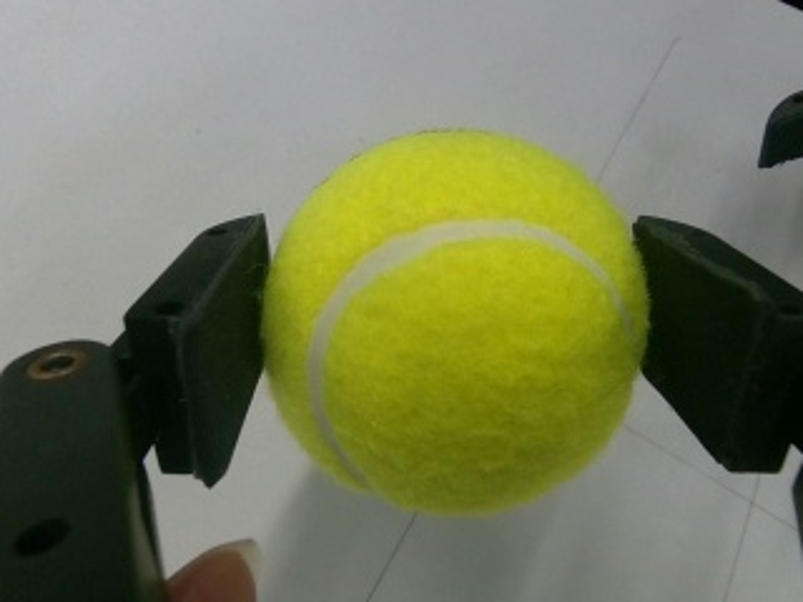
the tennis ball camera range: 3.1 in.
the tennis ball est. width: 2.6 in.
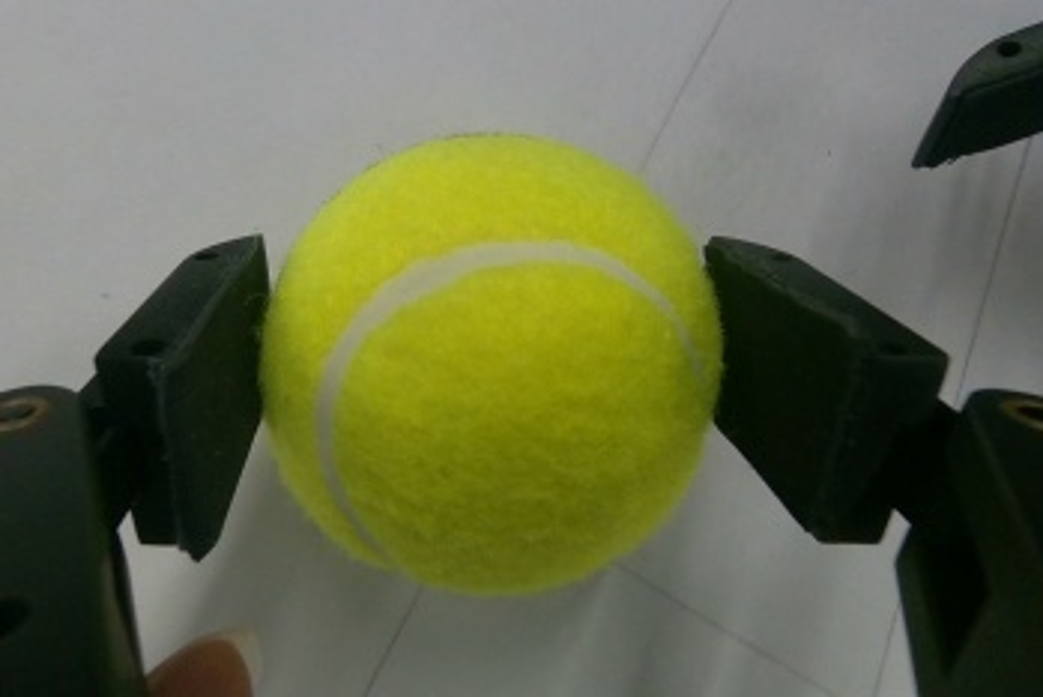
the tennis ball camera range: 3.0 in.
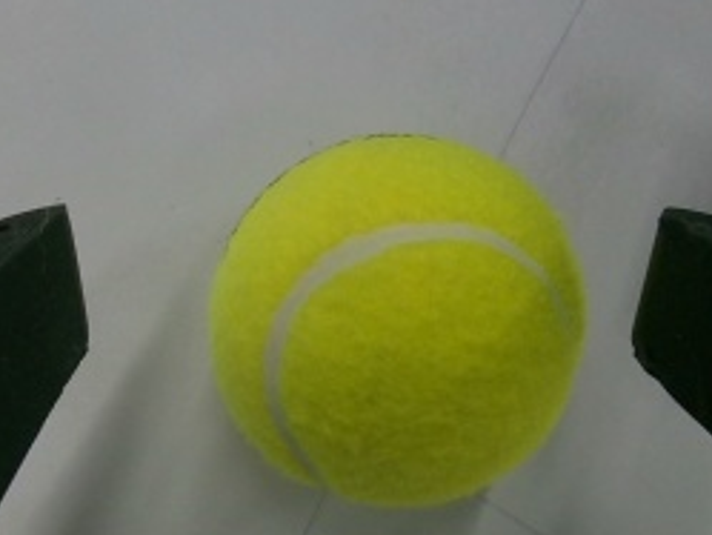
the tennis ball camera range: 3.3 in.
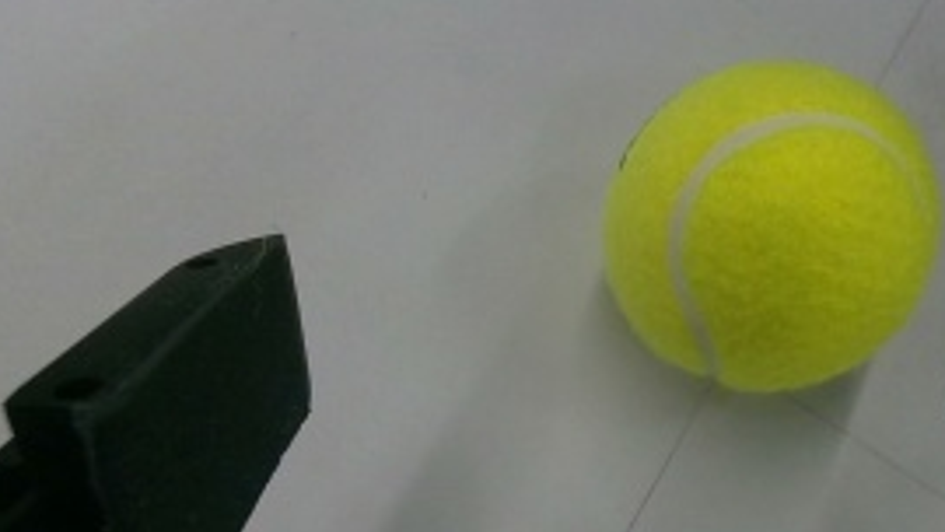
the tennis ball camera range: 5.0 in.
